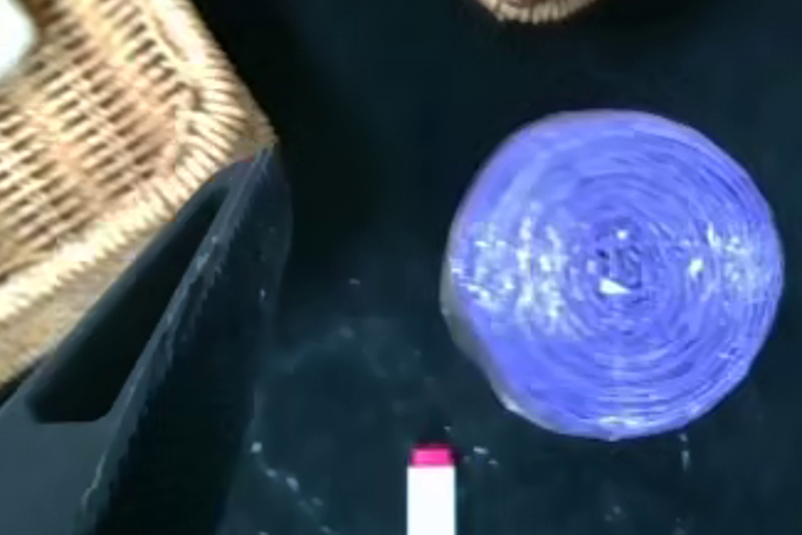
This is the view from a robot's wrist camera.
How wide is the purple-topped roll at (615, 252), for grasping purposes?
Approximately 6.2 centimetres.
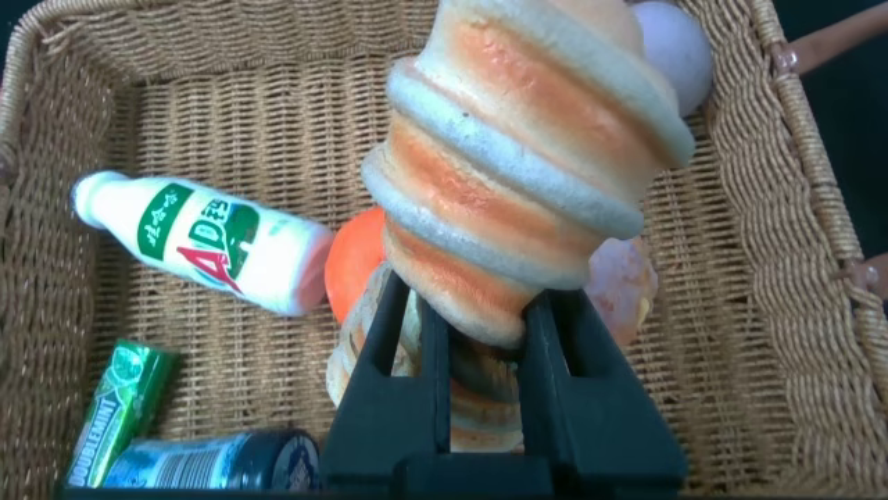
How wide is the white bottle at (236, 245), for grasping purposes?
Approximately 4.7 centimetres.
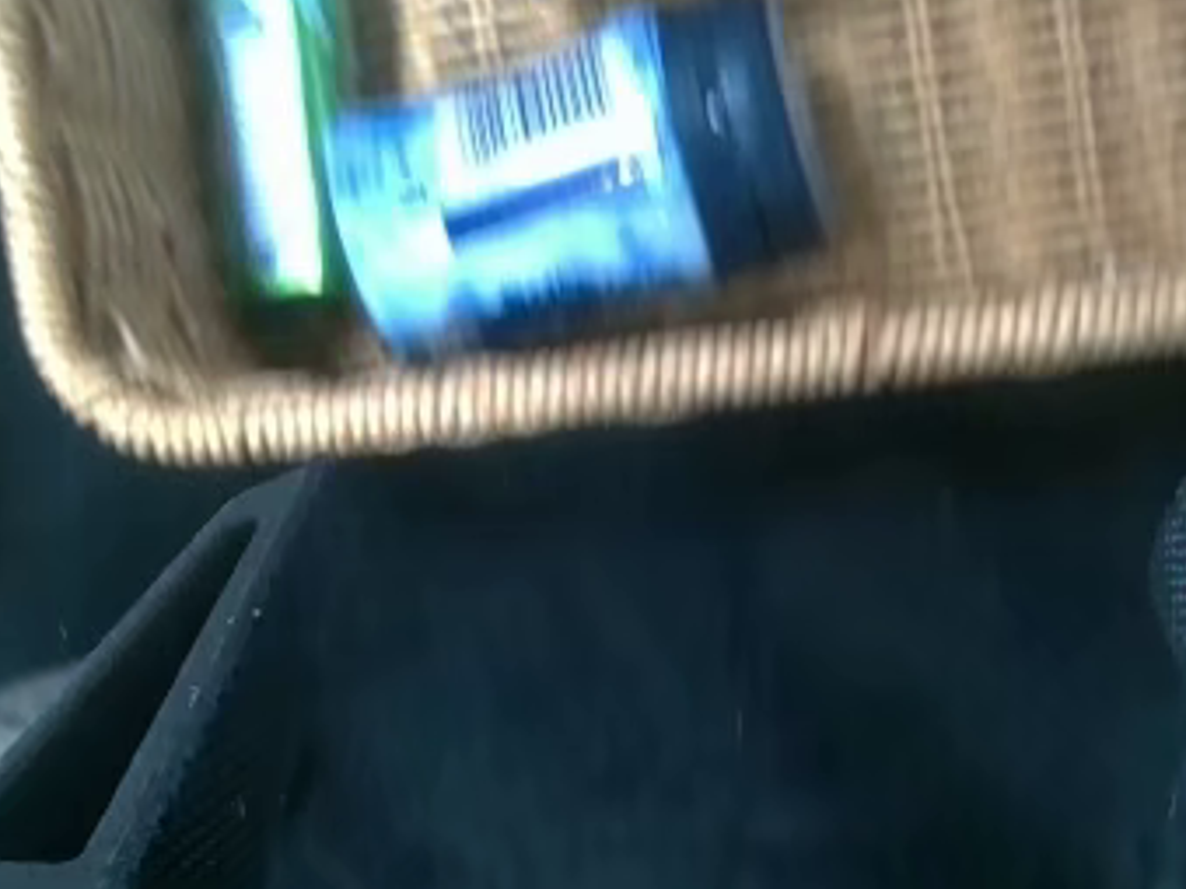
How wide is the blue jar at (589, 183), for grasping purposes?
Approximately 4.1 centimetres.
